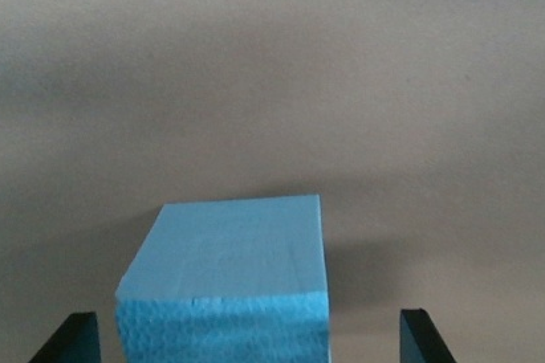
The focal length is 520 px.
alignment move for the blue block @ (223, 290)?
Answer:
Roughly 0.005 meters left and 0.025 meters up.
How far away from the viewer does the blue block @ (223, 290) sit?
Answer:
The depth is 0.128 meters.
